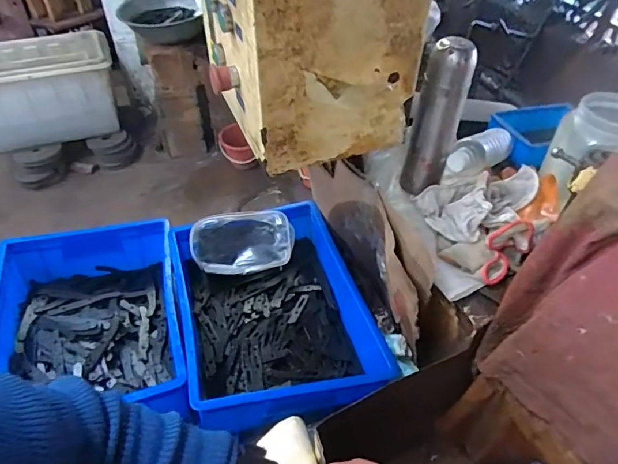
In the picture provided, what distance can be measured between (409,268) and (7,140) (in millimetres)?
2220

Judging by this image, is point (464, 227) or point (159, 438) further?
point (464, 227)

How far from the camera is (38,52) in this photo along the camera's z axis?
2194mm

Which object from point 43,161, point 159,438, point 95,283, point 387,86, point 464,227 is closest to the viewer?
point 159,438

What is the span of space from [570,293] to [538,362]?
7.7cm

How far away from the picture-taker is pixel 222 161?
2.34 metres

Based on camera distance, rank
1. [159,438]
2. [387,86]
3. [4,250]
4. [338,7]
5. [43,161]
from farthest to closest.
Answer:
[43,161] → [4,250] → [387,86] → [338,7] → [159,438]

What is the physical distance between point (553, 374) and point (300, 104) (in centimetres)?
38.6

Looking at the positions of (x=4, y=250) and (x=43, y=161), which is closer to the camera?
(x=4, y=250)

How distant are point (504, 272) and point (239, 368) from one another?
0.44m

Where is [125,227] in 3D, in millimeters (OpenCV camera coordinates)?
(-360, -10, 883)

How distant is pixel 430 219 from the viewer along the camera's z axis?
2.116 feet

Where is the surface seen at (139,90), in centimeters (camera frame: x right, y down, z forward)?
(-97.2, -81.0, 257.0)

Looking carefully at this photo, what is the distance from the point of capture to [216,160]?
2341mm

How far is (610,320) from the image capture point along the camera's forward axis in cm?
41.3

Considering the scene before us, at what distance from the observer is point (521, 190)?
637 mm

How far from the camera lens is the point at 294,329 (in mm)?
815

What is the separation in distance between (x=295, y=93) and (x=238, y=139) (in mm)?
1856

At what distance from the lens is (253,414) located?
635mm

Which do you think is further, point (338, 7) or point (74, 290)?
point (74, 290)

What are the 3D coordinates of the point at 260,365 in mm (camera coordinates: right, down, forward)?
(-82, 224, 757)

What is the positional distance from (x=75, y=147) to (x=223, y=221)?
1750 mm

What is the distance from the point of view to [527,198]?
2.061ft
